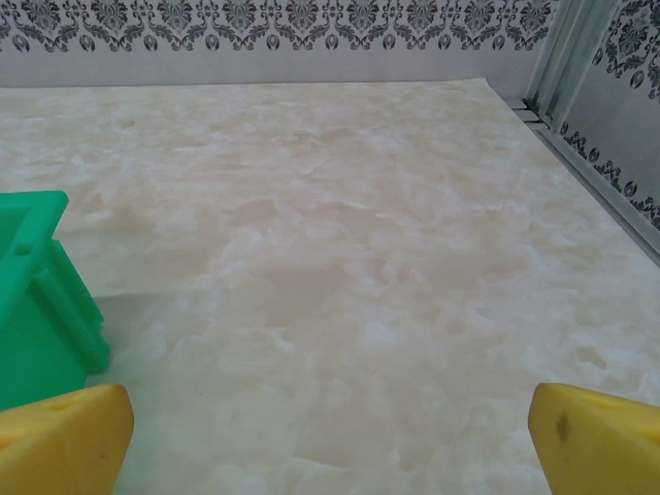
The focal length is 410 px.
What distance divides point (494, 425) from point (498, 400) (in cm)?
1.3

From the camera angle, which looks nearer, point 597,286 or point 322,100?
point 597,286

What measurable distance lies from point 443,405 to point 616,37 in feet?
1.332

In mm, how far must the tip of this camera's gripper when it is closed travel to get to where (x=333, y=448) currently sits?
90

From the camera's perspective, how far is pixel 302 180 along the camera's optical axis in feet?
1.009

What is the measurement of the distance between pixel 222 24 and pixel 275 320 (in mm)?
321

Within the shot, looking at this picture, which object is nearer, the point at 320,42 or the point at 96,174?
the point at 96,174

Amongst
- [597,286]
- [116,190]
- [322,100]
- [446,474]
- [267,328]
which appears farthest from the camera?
[322,100]

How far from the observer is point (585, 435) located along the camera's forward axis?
0.075 m

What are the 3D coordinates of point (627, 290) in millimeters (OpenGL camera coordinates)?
(177, -23, -239)

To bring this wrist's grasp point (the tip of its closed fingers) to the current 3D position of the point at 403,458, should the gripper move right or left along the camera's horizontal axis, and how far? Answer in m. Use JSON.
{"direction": "right", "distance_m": 0.030}

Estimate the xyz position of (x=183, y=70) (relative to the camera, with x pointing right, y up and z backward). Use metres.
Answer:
(-0.152, 0.188, -0.417)

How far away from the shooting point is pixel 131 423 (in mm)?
93

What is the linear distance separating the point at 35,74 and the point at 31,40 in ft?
0.109

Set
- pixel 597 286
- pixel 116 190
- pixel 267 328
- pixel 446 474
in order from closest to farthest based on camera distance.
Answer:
pixel 446 474
pixel 267 328
pixel 597 286
pixel 116 190

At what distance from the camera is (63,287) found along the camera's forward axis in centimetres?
16.0

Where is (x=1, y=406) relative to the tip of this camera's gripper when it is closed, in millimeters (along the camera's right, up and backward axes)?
(-99, -11, -27)

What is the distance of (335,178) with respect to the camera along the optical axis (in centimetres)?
31.1

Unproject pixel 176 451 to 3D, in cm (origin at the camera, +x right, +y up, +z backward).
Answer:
(-6.4, -8.3, -16.7)

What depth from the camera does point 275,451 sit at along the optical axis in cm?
16.8

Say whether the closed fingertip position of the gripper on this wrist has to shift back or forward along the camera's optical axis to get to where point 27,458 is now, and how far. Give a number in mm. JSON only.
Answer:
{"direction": "back", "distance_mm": 31}

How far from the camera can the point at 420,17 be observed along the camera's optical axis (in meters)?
0.407

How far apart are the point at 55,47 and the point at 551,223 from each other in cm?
46.9

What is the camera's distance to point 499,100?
0.425m

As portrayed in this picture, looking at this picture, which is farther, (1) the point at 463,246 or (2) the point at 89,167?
(2) the point at 89,167

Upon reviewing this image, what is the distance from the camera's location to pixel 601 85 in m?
0.404

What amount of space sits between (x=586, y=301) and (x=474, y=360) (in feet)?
0.277
